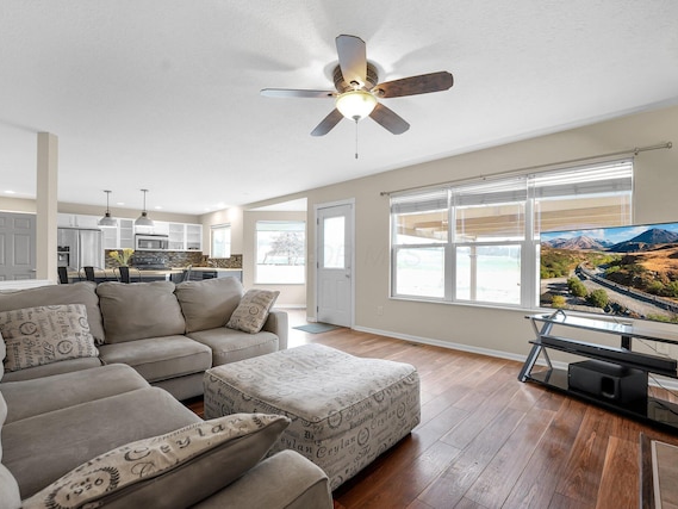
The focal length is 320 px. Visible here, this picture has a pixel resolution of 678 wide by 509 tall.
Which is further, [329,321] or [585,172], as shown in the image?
[329,321]

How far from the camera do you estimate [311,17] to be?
68.6 inches

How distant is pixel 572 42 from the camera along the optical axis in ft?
6.23

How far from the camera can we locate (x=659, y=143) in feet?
8.80

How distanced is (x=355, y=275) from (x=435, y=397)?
104 inches

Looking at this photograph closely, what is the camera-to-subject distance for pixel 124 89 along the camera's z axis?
2513 mm

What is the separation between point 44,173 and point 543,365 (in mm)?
5419

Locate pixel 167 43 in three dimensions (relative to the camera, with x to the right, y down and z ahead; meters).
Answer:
(-1.03, -1.27, 1.96)

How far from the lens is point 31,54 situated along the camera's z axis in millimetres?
2090

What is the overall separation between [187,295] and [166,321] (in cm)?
33

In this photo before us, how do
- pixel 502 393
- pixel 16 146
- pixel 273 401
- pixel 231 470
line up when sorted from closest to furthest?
pixel 231 470
pixel 273 401
pixel 502 393
pixel 16 146

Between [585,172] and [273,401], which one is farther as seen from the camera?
[585,172]

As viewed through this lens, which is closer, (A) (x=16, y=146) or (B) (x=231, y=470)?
(B) (x=231, y=470)

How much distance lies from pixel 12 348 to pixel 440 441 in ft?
8.49

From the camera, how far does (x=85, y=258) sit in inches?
288

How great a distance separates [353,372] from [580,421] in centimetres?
165

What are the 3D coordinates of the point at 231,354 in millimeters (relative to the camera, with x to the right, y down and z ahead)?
(-842, 789, 2558)

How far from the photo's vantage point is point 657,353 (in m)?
2.75

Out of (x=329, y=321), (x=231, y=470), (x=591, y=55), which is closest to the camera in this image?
(x=231, y=470)

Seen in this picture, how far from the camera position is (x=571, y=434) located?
6.58ft

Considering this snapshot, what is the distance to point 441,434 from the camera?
2031 mm

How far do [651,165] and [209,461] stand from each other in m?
3.80

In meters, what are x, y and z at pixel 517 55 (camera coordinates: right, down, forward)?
(1.14, -1.26, 2.02)
